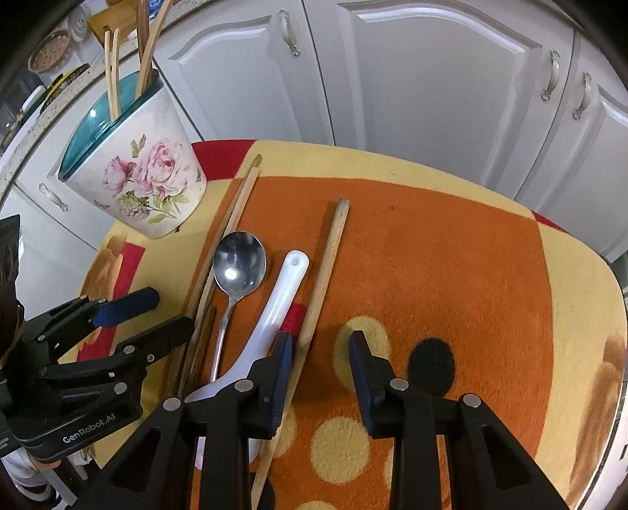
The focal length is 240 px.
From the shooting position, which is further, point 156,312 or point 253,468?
point 156,312

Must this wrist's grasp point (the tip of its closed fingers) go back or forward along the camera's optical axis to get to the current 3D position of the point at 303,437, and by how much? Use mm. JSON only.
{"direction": "back", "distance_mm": 20}

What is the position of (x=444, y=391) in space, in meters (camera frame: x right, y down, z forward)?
(0.067, 0.059, 0.104)

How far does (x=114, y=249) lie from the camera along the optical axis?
0.695ft

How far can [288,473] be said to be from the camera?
10.1 cm

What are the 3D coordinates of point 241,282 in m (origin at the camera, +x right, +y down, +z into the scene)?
(-0.045, 0.002, 0.141)

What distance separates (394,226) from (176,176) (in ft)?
0.566

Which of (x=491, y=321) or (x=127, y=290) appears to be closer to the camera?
(x=491, y=321)

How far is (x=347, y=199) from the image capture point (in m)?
0.158

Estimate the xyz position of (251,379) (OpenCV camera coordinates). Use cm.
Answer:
(-2.4, 3.8, 8.3)

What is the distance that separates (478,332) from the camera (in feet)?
0.367

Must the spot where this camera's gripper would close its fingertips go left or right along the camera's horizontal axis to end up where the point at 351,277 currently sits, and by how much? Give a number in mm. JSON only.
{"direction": "right", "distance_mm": 20}

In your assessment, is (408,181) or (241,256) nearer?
(241,256)

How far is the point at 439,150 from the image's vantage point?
39.7 centimetres

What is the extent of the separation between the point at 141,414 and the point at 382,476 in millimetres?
124

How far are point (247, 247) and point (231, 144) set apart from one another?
0.170 meters

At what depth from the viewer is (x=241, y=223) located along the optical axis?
0.175 metres

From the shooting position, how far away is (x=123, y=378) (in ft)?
0.265

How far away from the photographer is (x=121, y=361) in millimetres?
86

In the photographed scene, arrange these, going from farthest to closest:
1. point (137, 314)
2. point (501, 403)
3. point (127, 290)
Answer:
point (127, 290)
point (137, 314)
point (501, 403)

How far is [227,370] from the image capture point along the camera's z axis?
13.1 cm

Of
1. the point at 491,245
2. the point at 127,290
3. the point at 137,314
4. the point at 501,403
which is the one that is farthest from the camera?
the point at 127,290

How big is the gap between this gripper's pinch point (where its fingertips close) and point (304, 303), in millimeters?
25

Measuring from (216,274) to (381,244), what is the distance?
0.343 feet

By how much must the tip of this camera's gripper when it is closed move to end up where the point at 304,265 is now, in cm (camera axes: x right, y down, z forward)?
(-0.8, -4.4, 0.6)

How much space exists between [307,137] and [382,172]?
43.9 centimetres

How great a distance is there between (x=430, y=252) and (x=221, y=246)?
0.129 metres
